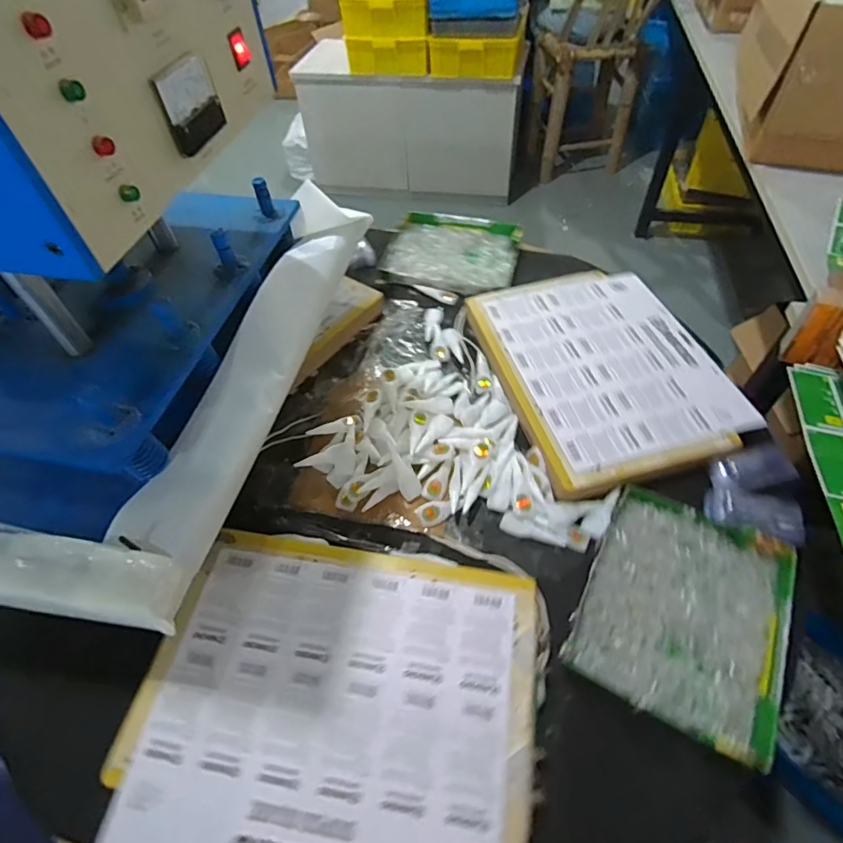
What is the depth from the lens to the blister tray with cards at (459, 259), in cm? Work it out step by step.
Edge pixels: (387, 245), (514, 271)
True size across the line of sight: about 27.0 cm
Size in pixels = sqrt((514 - 387)^2 + (271 - 245)^2) = 130 px
Focal length: about 490 px
Distance from the camera = focal length * true size / size in pixels = 490 * 27.0 / 130 = 101.8 cm
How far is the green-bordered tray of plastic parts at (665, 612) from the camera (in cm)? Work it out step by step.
Edge pixels: (585, 583), (786, 662)
True size across the line of sight: about 25.8 cm
Size in pixels = sqrt((786 - 585)^2 + (662 - 583)^2) = 216 px
Distance from the camera = focal length * true size / size in pixels = 490 * 25.8 / 216 = 58.5 cm
